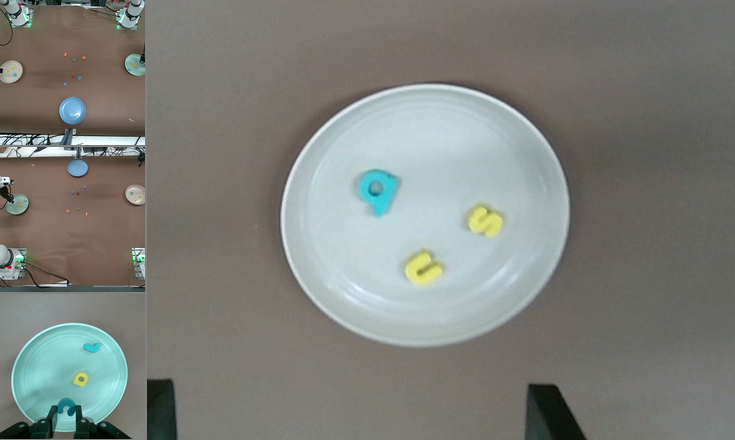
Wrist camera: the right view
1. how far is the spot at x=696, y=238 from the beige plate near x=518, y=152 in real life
Estimated: 16.2 centimeters.
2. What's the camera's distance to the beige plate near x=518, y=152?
Depth: 41.4 centimeters.
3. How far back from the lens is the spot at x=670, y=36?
It's 40.1 centimeters away.
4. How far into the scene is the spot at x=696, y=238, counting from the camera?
I'd say 46.9 centimeters.
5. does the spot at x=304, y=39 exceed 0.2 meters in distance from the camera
Yes.
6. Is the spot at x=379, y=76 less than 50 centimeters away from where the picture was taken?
Yes.
